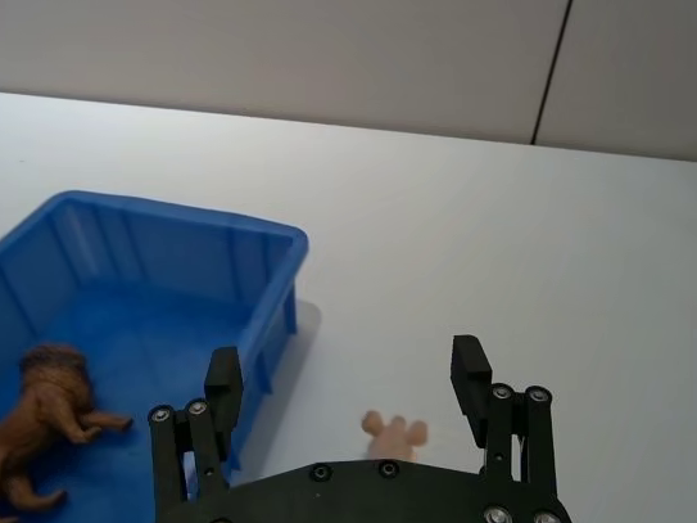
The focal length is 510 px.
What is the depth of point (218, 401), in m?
0.154
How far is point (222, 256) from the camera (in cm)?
33.1
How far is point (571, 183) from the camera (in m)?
0.481
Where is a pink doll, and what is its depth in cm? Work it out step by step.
Position in the image: (394, 431)
Edges: (366, 433), (428, 439)
Apparent span = √((428 − 366)² + (439 − 433)²) = 62 px
True span ≈ 3.5 cm
Depth = focal length × true span ÷ apparent span = 510 × 3.5 ÷ 62 = 28.8 cm
